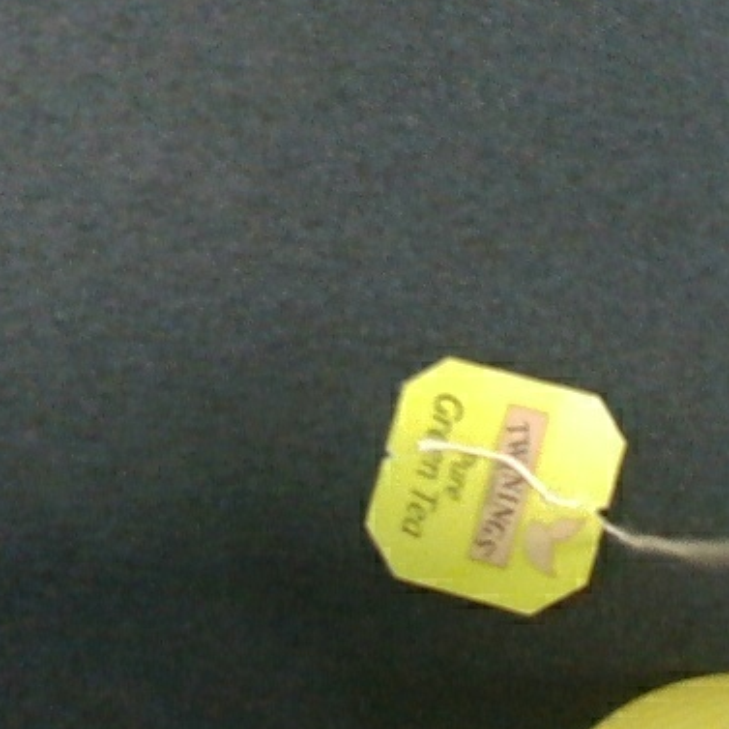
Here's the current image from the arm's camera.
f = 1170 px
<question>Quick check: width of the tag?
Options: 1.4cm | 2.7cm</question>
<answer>2.7cm</answer>
